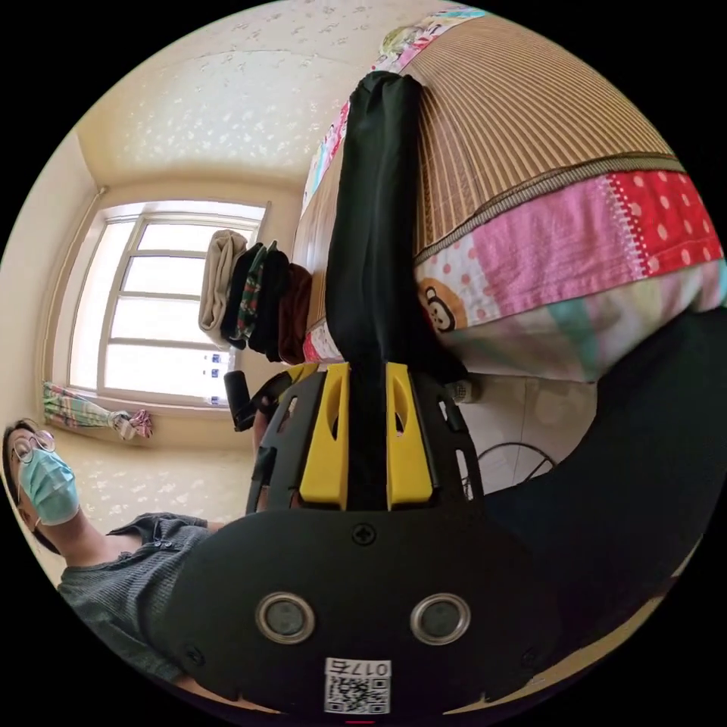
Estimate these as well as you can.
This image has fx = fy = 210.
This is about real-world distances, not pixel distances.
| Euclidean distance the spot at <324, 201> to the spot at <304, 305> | 449 millimeters |
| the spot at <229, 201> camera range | 1373 millimeters |
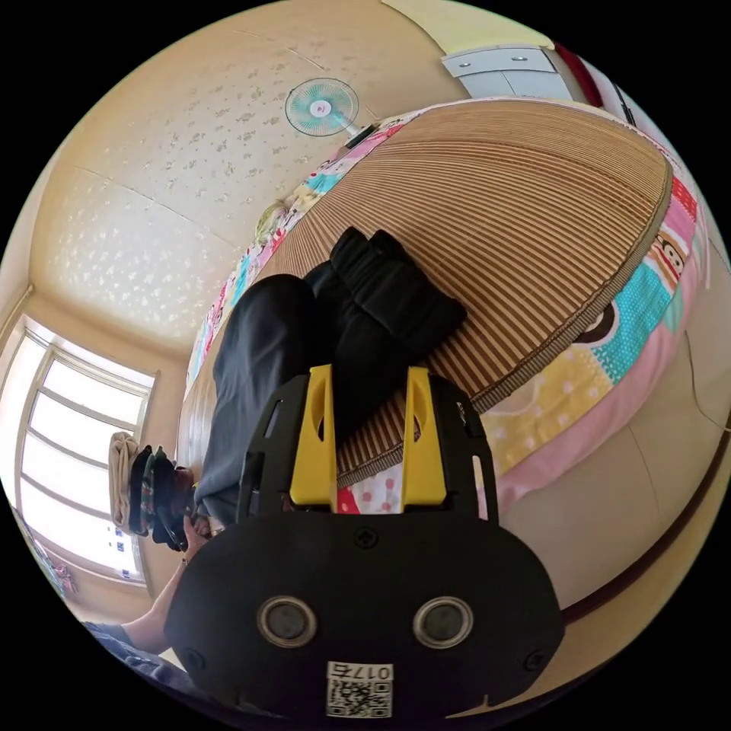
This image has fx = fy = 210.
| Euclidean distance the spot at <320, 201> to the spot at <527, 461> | 862 millimeters |
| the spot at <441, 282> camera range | 199 millimeters |
